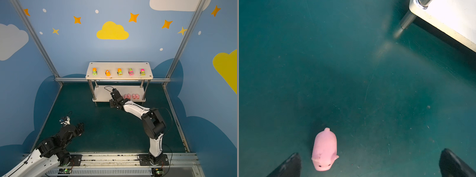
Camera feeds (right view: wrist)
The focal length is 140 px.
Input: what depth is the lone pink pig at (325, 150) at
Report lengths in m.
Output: 0.173 m.
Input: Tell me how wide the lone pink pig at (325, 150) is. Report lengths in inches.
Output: Looks like 1.2 in.
